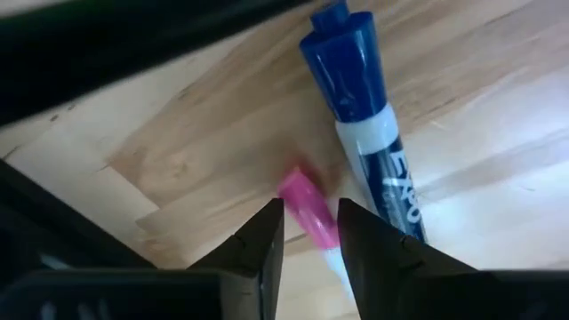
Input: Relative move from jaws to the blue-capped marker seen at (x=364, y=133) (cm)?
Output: It's 1.1 centimeters right, 3.6 centimeters up and 2.2 centimeters back.
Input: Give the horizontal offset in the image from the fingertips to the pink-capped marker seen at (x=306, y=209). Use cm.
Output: 0.3 centimeters left, approximately.
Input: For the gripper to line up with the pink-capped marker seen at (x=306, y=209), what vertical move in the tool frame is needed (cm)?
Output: Offset is 0.3 centimeters up.
